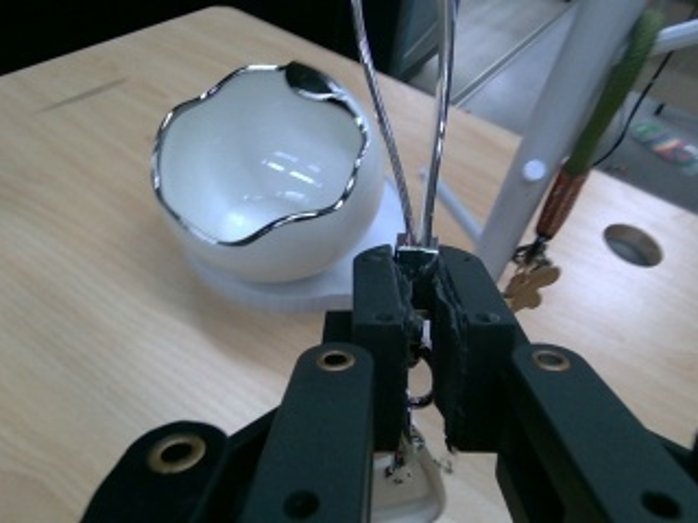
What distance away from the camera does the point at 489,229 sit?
23.4 cm

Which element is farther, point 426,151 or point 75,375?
point 426,151

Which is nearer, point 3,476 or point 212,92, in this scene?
point 3,476

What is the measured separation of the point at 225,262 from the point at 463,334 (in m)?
0.195

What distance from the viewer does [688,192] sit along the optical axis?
1575mm

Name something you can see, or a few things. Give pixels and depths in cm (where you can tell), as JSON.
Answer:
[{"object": "white post", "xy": [555, 120], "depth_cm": 18.2}, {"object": "gold charm", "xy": [531, 286], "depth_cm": 25.8}, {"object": "thin silver chain", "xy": [384, 134]}, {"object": "white bowl", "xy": [262, 173], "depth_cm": 32.5}]

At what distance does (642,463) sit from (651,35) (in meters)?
0.156

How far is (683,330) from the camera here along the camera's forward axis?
326 millimetres

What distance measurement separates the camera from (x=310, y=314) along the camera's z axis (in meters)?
0.305

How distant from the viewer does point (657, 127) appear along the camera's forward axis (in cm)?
184.1

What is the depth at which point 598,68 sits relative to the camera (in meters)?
0.164

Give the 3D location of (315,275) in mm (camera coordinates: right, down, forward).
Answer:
(-21, 9, 308)

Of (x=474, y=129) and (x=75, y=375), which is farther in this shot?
(x=474, y=129)

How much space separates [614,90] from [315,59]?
16.58 inches

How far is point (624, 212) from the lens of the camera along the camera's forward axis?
1.340 ft

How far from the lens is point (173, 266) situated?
0.320 m

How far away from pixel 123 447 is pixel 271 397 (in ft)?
0.249

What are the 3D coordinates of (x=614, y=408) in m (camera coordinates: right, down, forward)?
(0.034, 0.019, 0.059)
